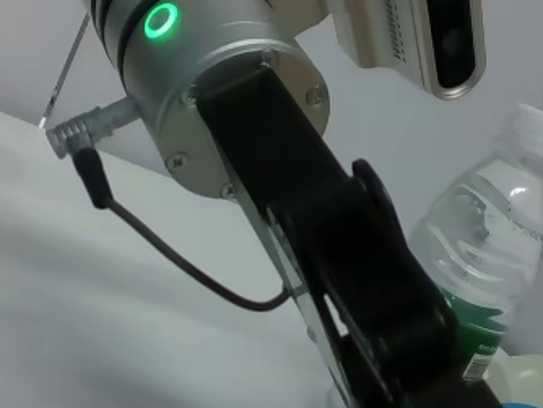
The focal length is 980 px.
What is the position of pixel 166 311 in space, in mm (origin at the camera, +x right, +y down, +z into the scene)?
(-56, 57, 522)

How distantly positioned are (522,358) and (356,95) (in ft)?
1.235

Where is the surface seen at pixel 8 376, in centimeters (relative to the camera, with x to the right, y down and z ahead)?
(-10.0, 6.6, 37.5)

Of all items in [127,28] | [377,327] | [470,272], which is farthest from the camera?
[470,272]

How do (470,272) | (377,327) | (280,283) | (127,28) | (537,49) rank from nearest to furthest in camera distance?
(377,327) < (127,28) < (470,272) < (280,283) < (537,49)

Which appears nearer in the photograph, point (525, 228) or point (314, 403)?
point (525, 228)

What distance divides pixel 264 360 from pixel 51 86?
0.375 metres

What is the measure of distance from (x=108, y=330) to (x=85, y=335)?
0.058 ft

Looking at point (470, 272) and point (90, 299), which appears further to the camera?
point (90, 299)

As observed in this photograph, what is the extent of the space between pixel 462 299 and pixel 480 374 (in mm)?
42

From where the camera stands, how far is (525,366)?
20.80 inches

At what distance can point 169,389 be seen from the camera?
0.430 meters

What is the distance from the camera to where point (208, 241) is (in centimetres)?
69.6

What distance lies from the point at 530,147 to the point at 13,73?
0.489 metres

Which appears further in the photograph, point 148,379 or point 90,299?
point 90,299

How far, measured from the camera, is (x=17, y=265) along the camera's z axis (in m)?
0.486

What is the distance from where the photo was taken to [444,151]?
35.28 inches

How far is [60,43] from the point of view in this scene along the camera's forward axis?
0.791 meters

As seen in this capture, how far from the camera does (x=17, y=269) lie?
481mm

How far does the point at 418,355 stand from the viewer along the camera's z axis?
222mm

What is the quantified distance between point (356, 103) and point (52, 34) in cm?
26.2

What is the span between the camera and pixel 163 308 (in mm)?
522

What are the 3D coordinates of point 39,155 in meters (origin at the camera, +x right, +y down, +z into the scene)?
(-0.164, -0.034, 0.704)
